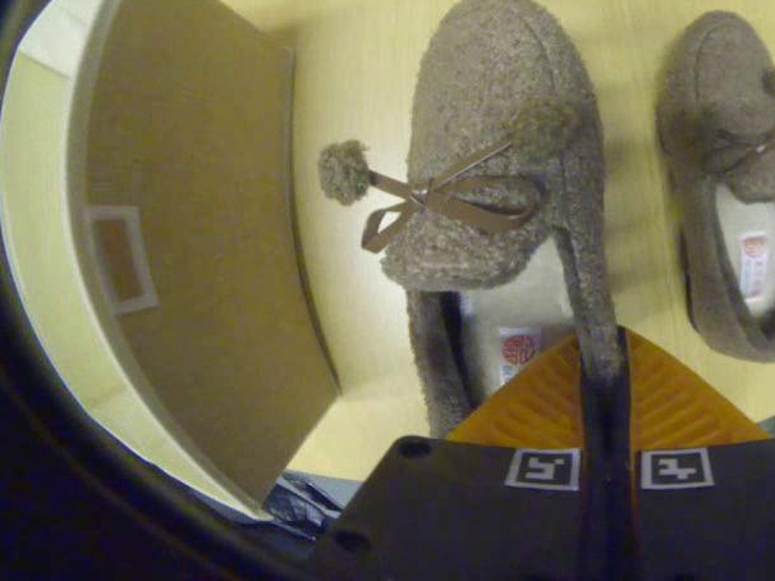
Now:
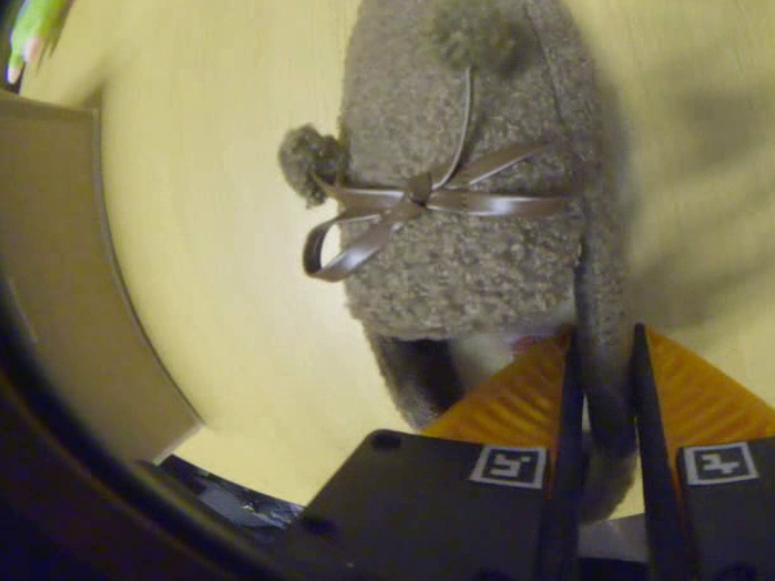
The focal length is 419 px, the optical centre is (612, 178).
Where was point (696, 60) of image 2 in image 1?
out of view
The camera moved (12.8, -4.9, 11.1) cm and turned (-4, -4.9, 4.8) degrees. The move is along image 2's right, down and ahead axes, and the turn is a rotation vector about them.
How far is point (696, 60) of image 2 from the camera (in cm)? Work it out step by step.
In image 1: out of view, so can't triangulate
Estimated depth ≈ 17.7 cm
